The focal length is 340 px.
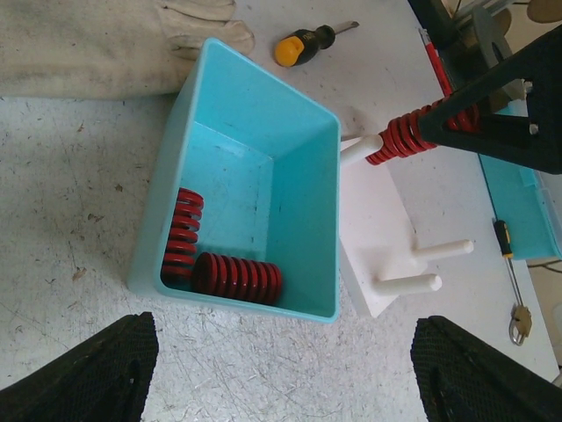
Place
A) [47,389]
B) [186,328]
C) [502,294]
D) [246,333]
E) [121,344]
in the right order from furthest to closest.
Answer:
[502,294], [246,333], [186,328], [121,344], [47,389]

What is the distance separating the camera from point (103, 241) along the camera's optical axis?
196 mm

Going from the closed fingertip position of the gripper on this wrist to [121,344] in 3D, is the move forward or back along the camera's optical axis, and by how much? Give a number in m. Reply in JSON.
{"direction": "back", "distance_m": 0.020}

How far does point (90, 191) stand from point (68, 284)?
0.05 m

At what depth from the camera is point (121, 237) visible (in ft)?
0.67

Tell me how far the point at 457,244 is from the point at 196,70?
26.7 centimetres

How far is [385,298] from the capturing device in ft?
1.04

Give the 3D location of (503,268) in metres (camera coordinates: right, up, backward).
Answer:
(0.351, -0.086, -0.549)

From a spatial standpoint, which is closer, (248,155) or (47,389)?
(47,389)

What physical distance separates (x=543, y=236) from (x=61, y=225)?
0.62 meters

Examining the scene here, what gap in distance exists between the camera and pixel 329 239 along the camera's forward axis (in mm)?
215

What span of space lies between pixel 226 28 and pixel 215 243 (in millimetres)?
179

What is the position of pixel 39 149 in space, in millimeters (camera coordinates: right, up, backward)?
(-138, 37, -188)

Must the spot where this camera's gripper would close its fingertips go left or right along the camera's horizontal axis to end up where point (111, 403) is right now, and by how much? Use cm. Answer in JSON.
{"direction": "left", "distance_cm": 4.1}

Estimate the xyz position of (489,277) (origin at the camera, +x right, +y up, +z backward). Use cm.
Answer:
(30.3, -9.3, -50.6)

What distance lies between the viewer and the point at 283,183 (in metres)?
0.27

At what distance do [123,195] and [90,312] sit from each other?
0.07 metres

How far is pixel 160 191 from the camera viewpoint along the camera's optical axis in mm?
183

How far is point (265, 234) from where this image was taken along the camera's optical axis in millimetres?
266

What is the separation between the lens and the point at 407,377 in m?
0.33

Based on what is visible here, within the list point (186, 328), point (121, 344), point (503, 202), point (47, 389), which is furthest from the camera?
point (503, 202)

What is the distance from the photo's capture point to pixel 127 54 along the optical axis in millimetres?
211

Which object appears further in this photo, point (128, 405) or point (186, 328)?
point (186, 328)

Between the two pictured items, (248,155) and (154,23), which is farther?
(248,155)

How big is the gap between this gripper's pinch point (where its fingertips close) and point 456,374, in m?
0.04

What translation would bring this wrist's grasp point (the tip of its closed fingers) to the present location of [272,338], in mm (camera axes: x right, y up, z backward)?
(-11, -57, -154)

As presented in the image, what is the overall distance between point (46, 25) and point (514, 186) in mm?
636
